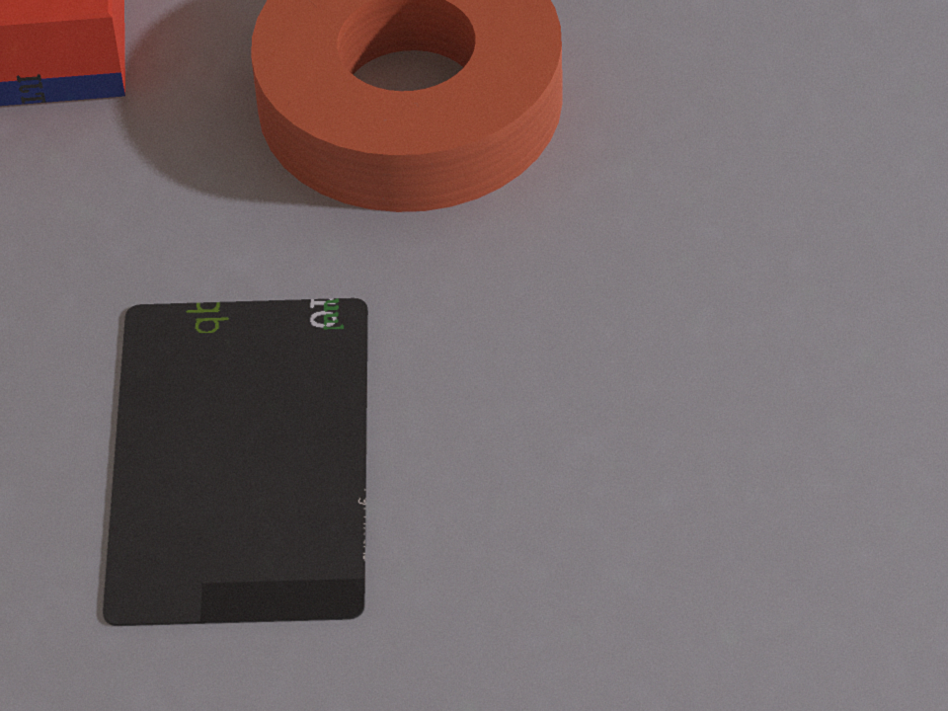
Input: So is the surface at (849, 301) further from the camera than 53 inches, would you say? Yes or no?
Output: no
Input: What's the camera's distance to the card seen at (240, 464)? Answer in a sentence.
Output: The card seen at (240, 464) sits about 26.0 inches away.
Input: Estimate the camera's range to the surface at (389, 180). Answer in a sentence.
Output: I'd estimate 27.4 inches.
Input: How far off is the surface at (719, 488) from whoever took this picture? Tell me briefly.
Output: Approximately 25.7 inches.
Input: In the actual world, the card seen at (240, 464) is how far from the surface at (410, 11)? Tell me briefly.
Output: Straight line: 5.1 inches.
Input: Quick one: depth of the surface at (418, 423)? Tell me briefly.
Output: Roughly 26.2 inches from the viewpoint.
